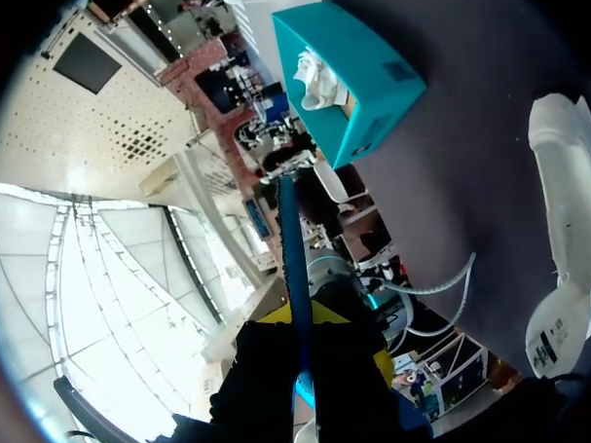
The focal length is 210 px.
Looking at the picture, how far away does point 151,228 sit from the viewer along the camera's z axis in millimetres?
6091

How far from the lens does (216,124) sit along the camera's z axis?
5.73 m

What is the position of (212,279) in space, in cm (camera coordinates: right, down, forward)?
(-317.8, 220.5, 716.2)

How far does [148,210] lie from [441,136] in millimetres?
8141

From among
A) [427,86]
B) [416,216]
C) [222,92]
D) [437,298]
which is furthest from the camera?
[222,92]

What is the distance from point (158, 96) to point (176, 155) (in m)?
2.21

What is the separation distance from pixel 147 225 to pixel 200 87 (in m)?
5.00

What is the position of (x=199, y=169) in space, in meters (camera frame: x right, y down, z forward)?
(-3.399, -1.822, 6.501)

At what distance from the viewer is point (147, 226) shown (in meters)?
5.99

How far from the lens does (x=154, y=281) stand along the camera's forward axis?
523.2 centimetres

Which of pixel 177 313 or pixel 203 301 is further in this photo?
pixel 203 301

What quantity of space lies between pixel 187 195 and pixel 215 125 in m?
2.64

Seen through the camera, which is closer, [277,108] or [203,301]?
[277,108]

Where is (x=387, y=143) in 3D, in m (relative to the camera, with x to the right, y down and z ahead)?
(0.235, -0.204, 0.468)

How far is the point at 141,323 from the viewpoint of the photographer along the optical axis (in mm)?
4469

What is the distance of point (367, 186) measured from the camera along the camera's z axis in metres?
0.79

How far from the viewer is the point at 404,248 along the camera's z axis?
70.7cm

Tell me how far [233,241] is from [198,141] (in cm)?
373.4

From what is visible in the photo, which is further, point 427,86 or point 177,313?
point 177,313

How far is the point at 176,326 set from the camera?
5456 mm

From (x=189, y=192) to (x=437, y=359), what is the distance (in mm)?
7615

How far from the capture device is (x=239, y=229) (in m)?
7.64

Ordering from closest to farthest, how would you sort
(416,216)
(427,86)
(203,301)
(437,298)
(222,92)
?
1. (427,86)
2. (416,216)
3. (437,298)
4. (222,92)
5. (203,301)
